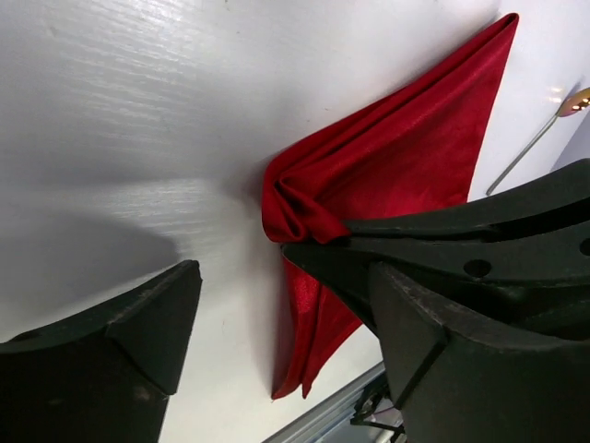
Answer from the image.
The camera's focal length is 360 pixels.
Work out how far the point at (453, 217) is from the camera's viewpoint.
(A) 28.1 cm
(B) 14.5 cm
(B)
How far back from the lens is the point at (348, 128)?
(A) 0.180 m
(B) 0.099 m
(A)
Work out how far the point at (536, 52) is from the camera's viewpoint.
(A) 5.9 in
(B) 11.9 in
(B)
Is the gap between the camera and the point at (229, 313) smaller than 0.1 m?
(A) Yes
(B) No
(B)
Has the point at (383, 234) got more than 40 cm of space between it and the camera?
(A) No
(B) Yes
(A)
